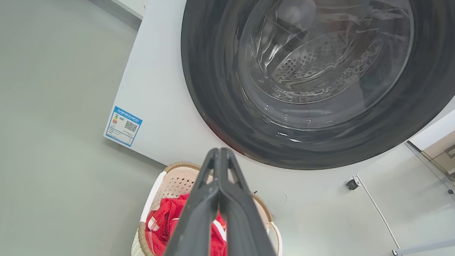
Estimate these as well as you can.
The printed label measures 73 mm across.
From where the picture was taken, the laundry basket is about 542 mm away.
